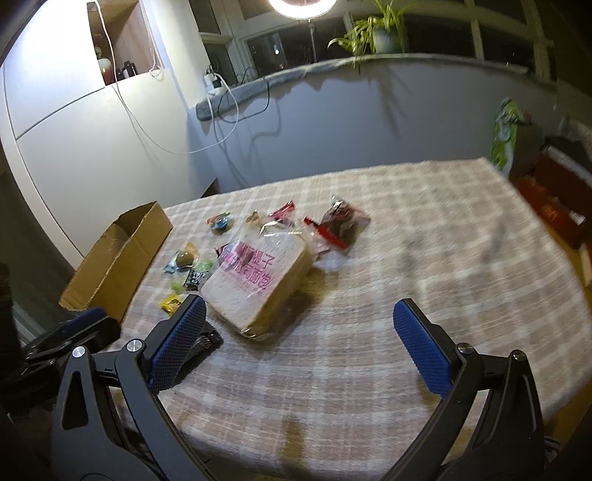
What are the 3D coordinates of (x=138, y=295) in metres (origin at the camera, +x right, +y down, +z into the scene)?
(-0.245, 0.096, 0.279)

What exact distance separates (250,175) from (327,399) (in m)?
0.844

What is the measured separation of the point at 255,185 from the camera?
90.1 centimetres

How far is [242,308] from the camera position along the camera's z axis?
186mm

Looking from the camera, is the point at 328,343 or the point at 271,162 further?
the point at 271,162

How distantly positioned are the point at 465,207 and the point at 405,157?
1.799 ft

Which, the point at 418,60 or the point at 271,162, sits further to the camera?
the point at 271,162

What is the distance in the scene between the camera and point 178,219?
16.68 inches

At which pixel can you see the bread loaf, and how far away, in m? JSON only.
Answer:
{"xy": [258, 279], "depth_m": 0.196}

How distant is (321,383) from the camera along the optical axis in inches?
5.84

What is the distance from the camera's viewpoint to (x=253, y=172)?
2.830 feet

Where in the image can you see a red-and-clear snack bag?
(339, 228)

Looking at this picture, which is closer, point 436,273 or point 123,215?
point 436,273

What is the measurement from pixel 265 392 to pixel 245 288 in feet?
0.308

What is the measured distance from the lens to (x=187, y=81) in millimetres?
673

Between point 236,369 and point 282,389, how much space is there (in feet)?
0.153

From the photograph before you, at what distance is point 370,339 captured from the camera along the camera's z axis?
0.165 m

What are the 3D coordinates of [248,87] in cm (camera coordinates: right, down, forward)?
(-16.3, -48.1, 63.0)

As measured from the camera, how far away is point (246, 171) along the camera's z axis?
859 mm
